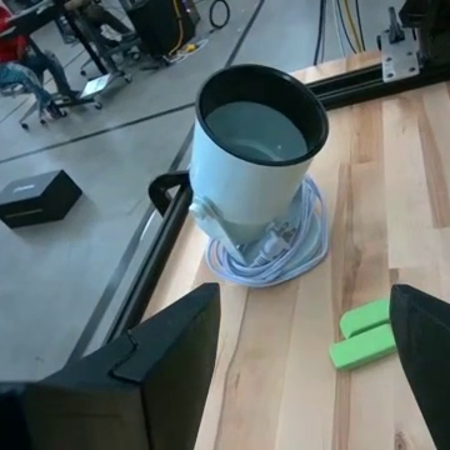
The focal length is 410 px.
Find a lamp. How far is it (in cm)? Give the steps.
Position in the image: (260, 133)
Edges: (257, 285), (259, 65)
Span in pixels = √((259 − 257)² + (285 − 65)²) = 220 px
Real span ≈ 20.9 cm
Depth = focal length × real span ÷ span in pixels = 410 × 20.9 ÷ 220 = 39.0 cm
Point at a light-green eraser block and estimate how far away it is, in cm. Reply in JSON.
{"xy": [371, 344], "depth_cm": 32.4}
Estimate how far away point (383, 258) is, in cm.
39.3
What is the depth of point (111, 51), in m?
4.020
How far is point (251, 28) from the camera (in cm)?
403.0
